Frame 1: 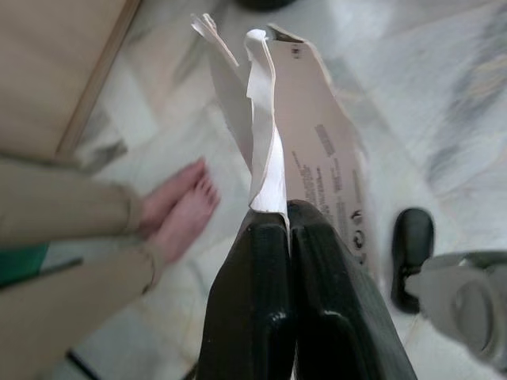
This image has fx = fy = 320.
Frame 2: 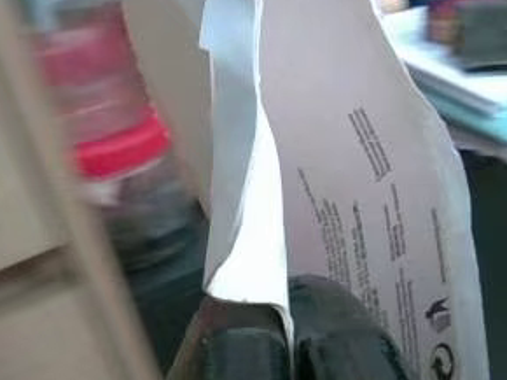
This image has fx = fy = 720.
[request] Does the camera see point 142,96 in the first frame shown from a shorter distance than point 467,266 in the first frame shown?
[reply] No.
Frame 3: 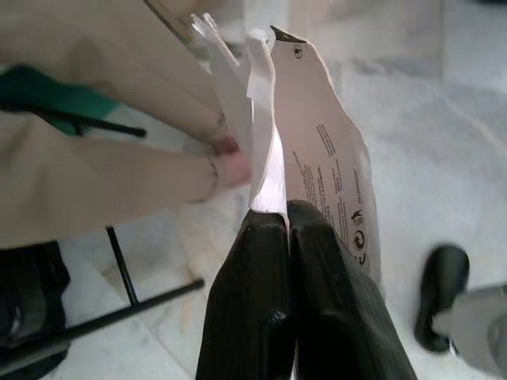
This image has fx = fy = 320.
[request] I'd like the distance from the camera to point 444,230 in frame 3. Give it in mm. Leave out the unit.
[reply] 564
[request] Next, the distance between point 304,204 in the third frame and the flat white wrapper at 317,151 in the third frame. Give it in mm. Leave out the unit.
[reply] 65
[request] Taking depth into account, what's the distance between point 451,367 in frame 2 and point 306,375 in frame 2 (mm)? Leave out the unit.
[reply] 50
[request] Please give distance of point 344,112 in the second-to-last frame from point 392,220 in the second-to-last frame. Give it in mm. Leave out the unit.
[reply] 21
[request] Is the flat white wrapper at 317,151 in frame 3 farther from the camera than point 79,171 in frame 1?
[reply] No.
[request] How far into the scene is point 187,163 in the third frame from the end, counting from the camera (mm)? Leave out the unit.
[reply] 757
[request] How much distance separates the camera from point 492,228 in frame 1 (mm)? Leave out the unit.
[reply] 552
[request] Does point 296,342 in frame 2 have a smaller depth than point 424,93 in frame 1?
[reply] Yes.
